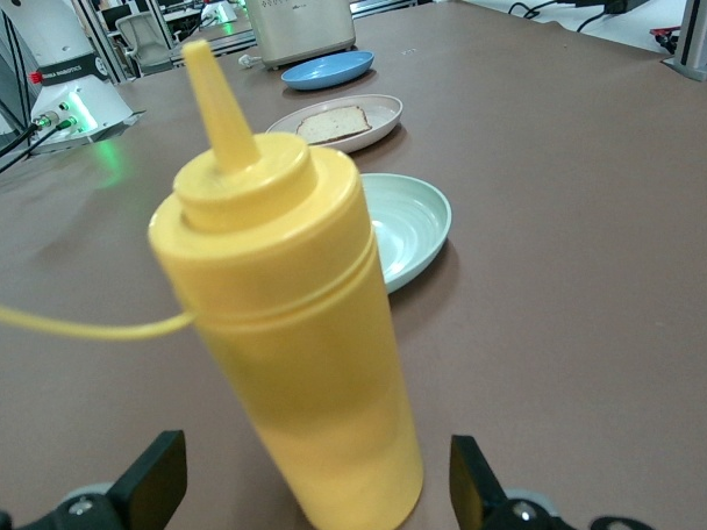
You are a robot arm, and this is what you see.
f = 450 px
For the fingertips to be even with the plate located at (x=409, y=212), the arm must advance 254mm.
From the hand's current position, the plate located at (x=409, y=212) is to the right.
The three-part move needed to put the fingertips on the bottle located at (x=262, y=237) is 11mm to the left, 76mm up and 50mm back.
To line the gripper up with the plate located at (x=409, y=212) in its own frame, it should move 66mm to the right and 93mm up.
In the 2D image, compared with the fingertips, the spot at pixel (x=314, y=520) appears lower.
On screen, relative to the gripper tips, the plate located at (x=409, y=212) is higher.
